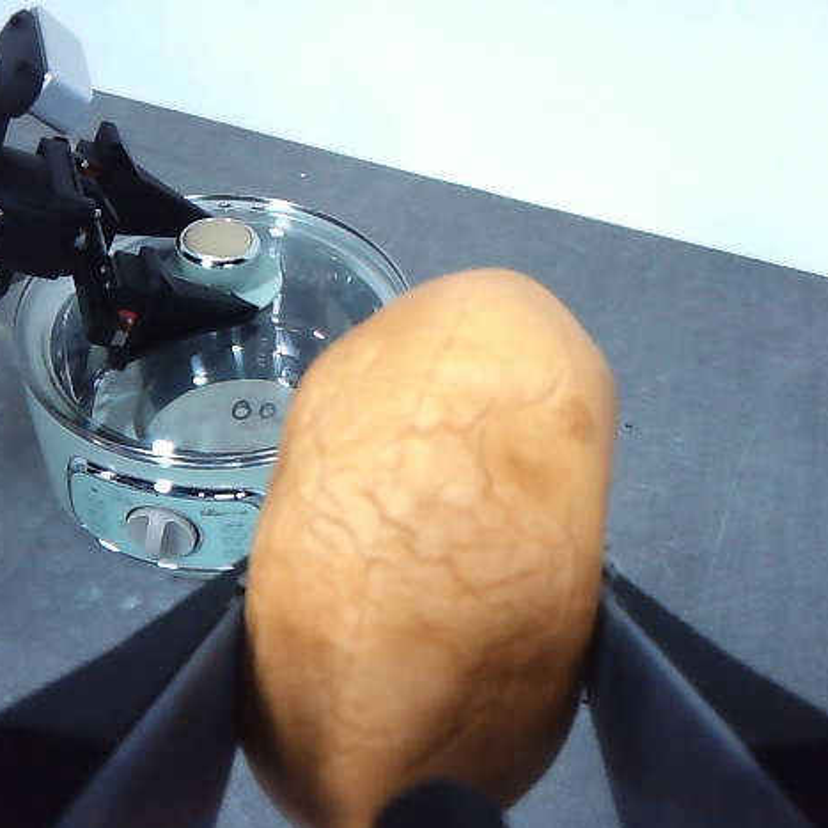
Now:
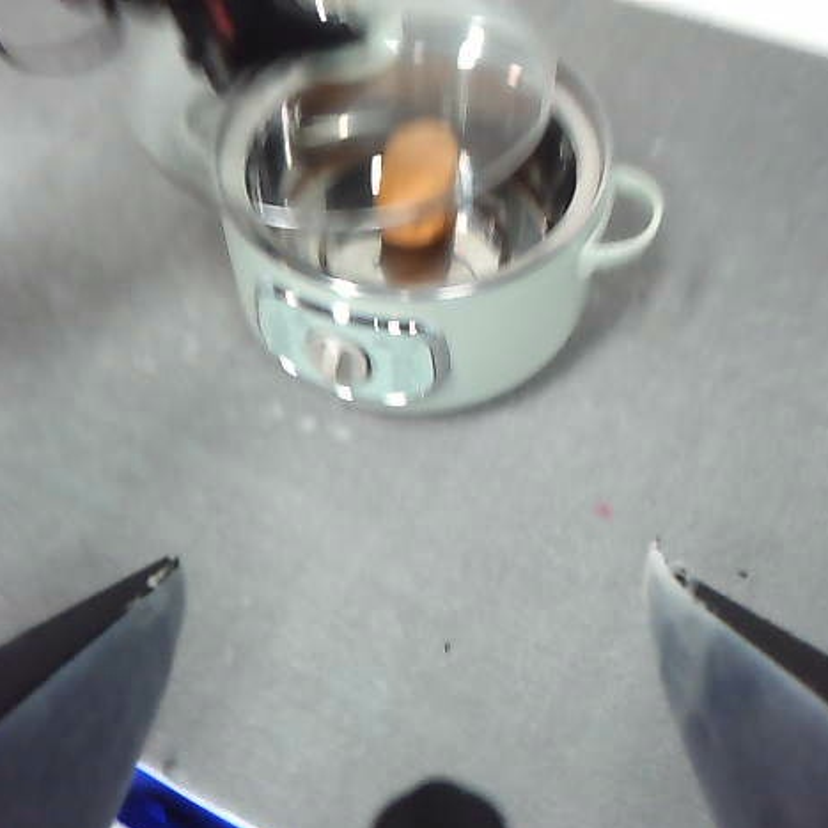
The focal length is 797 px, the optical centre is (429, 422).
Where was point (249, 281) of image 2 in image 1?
[59, 458]
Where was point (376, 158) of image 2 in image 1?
hidden
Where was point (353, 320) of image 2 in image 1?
[177, 489]
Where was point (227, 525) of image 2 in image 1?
hidden
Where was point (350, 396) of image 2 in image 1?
[176, 566]
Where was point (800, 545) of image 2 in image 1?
hidden
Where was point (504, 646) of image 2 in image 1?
hidden
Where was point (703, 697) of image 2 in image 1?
on the gripper
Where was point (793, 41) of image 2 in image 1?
[562, 210]
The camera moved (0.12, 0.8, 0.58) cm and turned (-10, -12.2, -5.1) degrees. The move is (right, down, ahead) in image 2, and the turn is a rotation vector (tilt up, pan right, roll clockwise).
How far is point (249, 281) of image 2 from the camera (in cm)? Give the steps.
Same point in image 1: (59, 458)
Lens distortion: small
Corrected for the turn = (59, 458) rotated by (10, 12.2, 5.1) degrees = (251, 296)
Parallax in y = 296 − 281 = 15 px
Pixels from centre = 296 − 422 = -126 px
Depth = (focal length × move down − pixels from centre × move ahead) ÷ parallax = (797 × 0.8 − (-126) × 0.58) ÷ 15 = (637.6 − (-73.08)) ÷ 15 = 710.68 ÷ 15 = 47.4 cm
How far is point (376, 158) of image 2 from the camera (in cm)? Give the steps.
Same point in image 1: hidden, so can't triangulate
Estimated depth ≈ 58.4 cm
